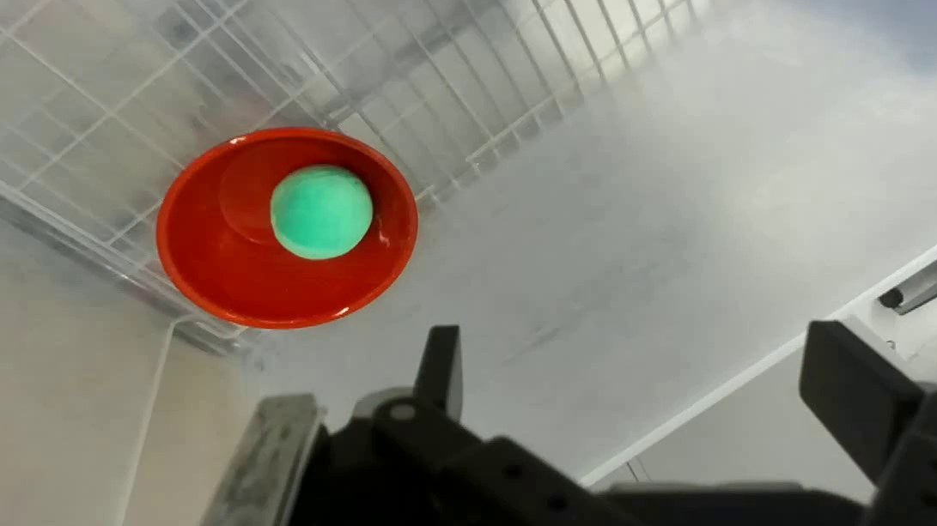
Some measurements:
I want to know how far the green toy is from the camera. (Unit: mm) 402 mm
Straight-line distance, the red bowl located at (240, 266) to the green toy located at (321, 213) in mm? 84 mm
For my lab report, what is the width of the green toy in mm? 65 mm
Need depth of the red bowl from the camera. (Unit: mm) 438 mm
